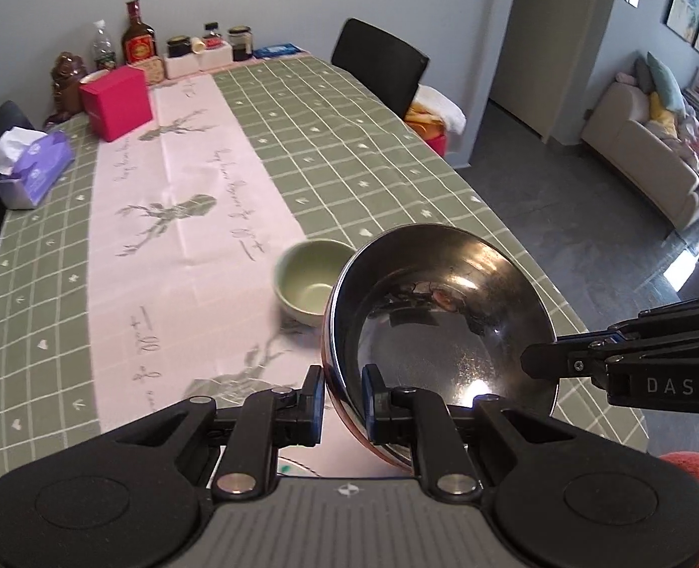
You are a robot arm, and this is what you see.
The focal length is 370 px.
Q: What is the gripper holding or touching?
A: A shiny metal bowl, by its rim.
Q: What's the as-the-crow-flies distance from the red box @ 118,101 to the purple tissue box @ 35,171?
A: 22 cm.
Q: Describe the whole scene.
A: A robot gripper is in front of a dining table covered with a green and pink patterned cloth, with a shiny metal bowl tilted up between its jaws. A small green bowl sits on the table, and bottles, jars and boxes stand at the far end. A dark chair stands beside the table, and a light-coloured sofa with cushions is in the background on the right.
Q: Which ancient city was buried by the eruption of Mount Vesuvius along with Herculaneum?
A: Pompeii
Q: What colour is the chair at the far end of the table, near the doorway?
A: The chair is black.
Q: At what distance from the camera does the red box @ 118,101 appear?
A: 58 cm.
